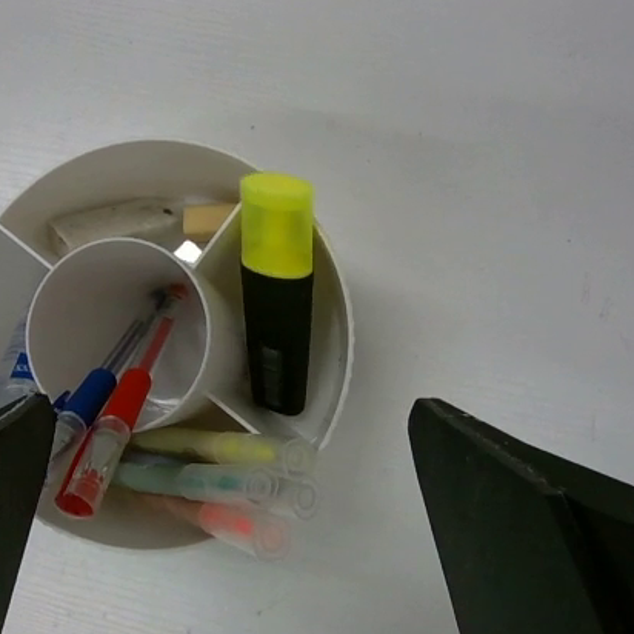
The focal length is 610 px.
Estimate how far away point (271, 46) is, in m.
0.314
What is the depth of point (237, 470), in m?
0.189
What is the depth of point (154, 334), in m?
0.219
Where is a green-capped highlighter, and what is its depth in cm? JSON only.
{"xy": [279, 200], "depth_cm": 19.9}
